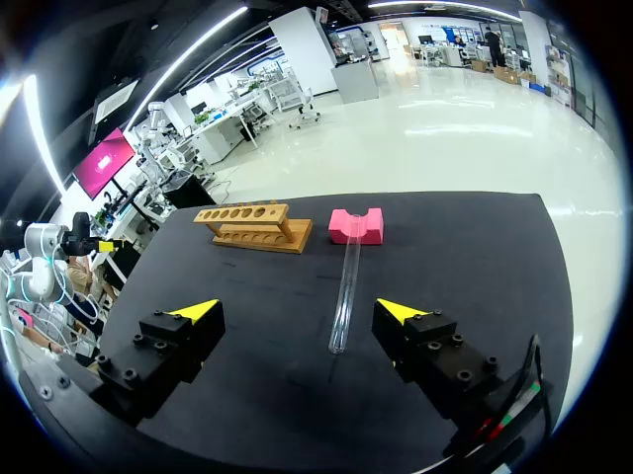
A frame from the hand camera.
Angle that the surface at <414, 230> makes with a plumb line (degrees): 90 deg
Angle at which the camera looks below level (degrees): 46 deg
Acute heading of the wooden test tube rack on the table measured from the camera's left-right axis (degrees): 16 deg
